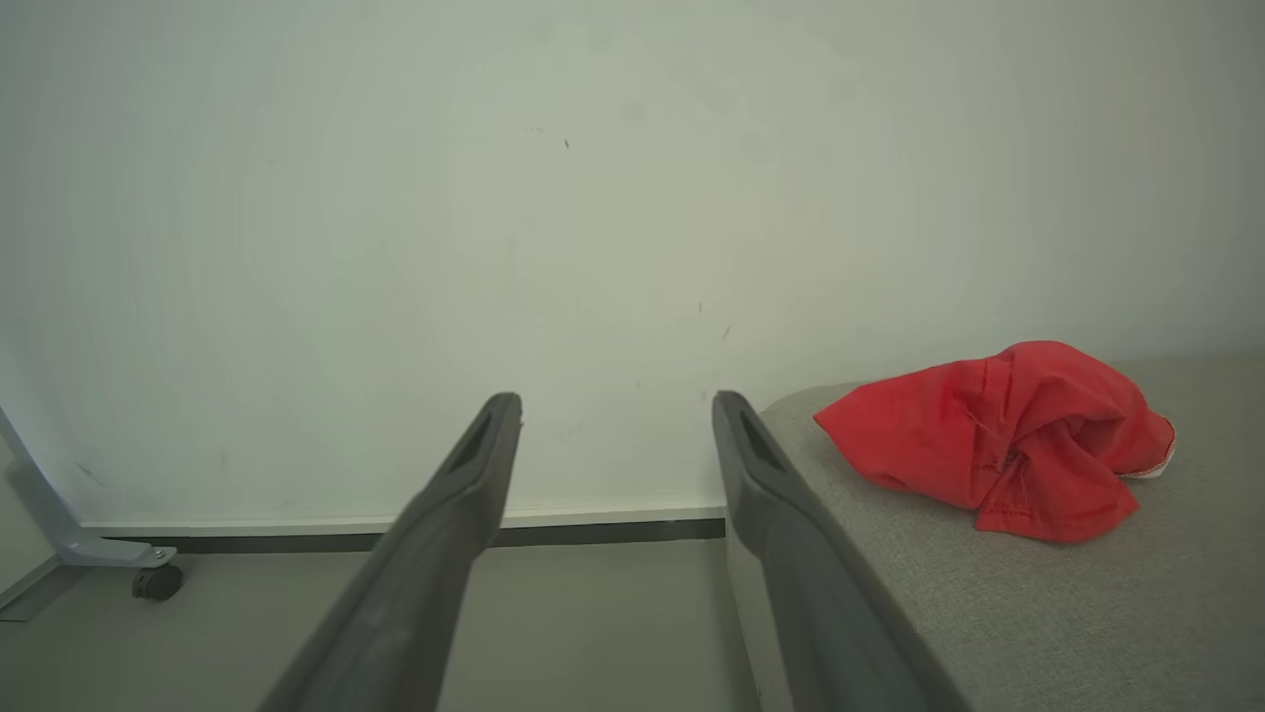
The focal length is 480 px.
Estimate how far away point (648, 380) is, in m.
0.650
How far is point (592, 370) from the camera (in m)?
0.646
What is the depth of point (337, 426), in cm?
69.0
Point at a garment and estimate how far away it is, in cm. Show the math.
Location: (997, 440)
Opposite edges: (962, 507), (1035, 342)
Apparent size = sqrt((1035 - 962)^2 + (507 - 342)^2) = 180 px
True size ≈ 11.3 cm
Depth = focal length * true size / apparent size = 480 * 11.3 / 180 = 30.1 cm
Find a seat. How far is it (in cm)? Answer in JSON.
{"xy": [1086, 613], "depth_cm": 23.6}
